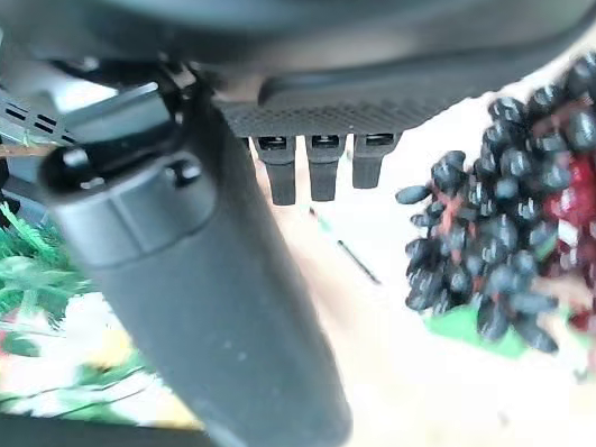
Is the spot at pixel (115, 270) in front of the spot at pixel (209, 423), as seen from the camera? yes
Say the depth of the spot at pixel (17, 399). 212 mm
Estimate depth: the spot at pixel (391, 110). 74 mm
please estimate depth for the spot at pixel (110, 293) 57 mm
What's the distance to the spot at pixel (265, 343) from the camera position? 69 mm
